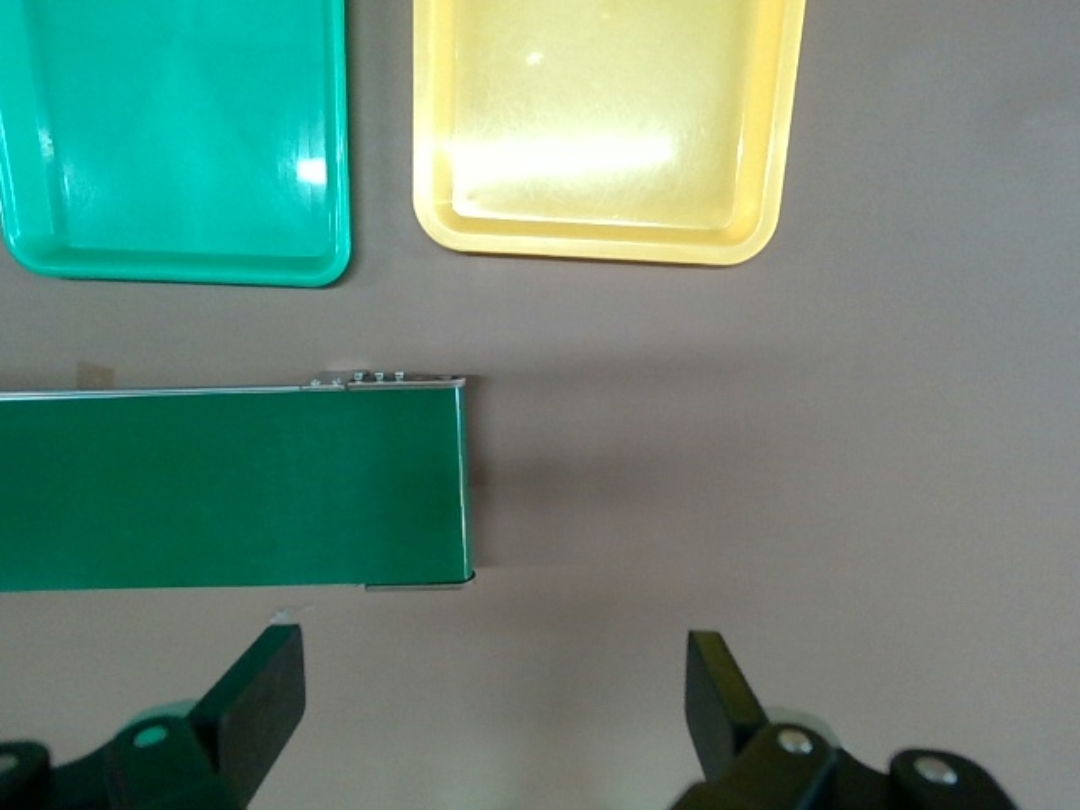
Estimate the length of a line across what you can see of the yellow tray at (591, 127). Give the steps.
True size ~ 26.4 cm
Opposite edges: (414, 132), (787, 132)
Size in pixels = 787 - 414 = 373 px
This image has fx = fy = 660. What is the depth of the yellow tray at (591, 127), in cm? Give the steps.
Depth = focal length * true size / size in pixels = 660 * 26.4 / 373 = 46.7 cm
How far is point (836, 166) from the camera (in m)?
0.489
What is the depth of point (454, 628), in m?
0.579
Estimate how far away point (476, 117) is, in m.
0.479
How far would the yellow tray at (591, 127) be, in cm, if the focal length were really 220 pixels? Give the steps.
Depth = focal length * true size / size in pixels = 220 * 26.4 / 373 = 15.6 cm
